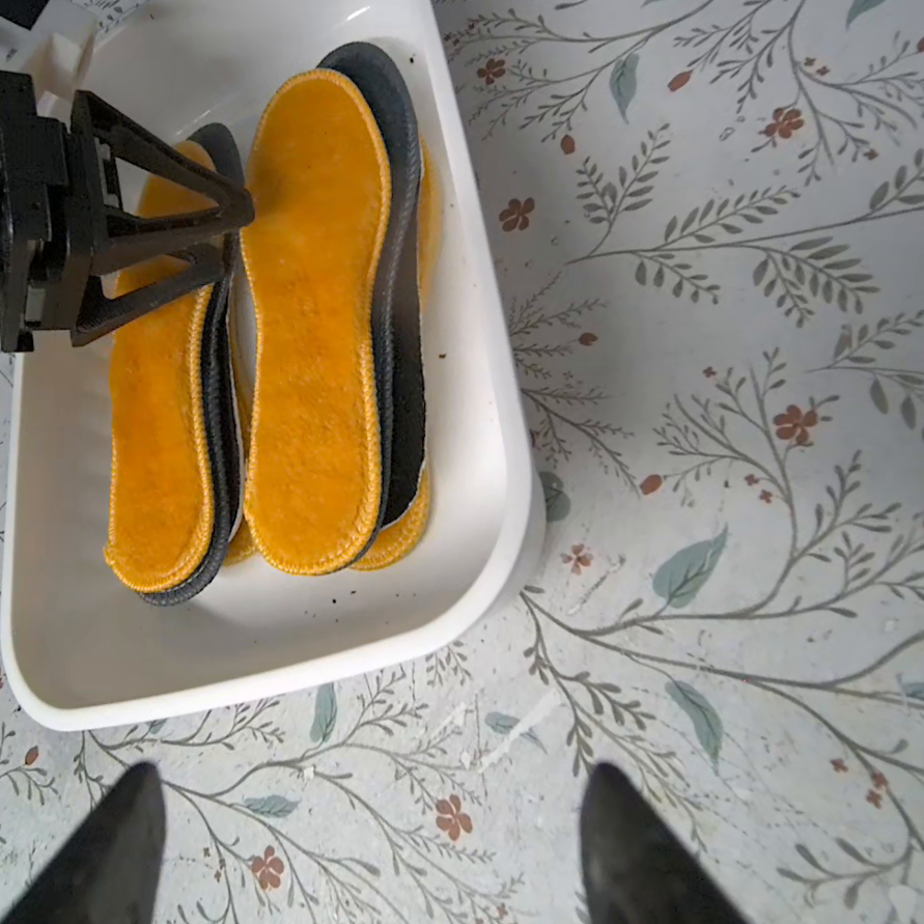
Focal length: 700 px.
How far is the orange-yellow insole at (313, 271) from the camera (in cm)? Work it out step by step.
Actual size ≈ 23.2 cm
Endpoints: (305, 574), (319, 70)
Apparent size = √((319 - 305)² + (574 - 70)²) = 504 px
Depth = focal length × actual size / apparent size = 700 × 23.2 / 504 = 32.2 cm
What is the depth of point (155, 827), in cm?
9.2
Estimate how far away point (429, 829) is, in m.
0.265
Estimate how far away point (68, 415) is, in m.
0.366
